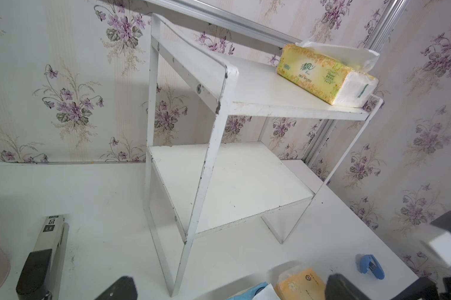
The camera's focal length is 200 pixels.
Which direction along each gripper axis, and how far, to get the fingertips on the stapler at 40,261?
10.8 in left / 5.8 in down / 5.4 in forward
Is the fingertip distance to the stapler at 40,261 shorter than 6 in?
No
